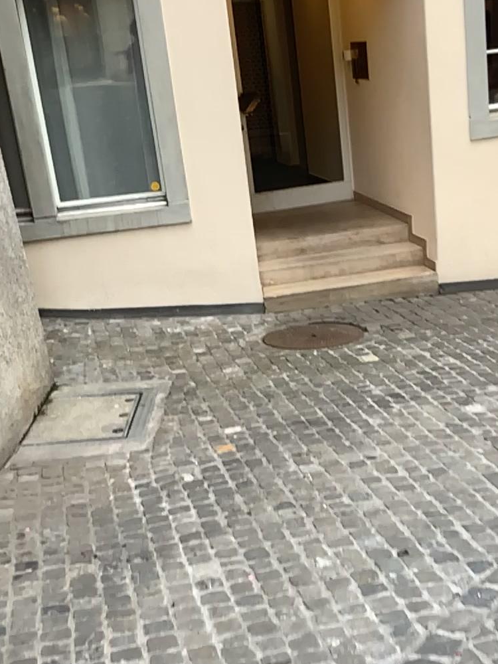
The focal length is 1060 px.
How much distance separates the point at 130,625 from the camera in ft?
11.0

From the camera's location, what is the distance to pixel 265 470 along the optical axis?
457 cm

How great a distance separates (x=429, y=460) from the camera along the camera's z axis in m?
4.58

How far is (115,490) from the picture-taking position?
179 inches

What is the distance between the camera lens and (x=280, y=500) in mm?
4245

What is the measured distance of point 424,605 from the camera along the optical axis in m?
3.29
